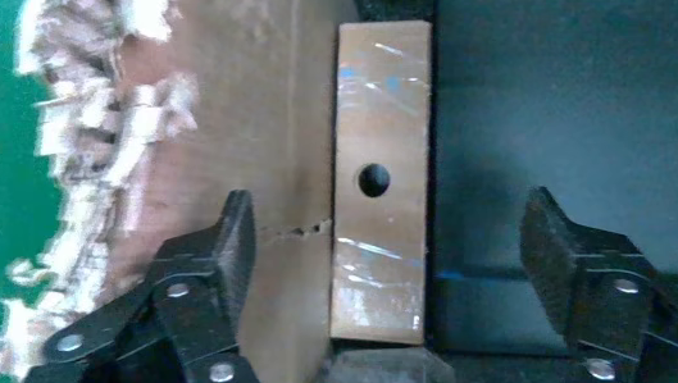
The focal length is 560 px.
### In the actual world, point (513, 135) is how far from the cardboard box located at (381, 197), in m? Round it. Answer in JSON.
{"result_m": 0.10}

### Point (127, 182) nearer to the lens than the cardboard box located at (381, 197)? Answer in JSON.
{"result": true}

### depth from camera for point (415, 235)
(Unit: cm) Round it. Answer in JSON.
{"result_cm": 30}

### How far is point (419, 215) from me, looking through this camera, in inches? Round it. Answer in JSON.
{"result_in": 12}

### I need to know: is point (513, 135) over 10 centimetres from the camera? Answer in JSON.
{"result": true}

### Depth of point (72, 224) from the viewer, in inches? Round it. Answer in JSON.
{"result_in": 5}

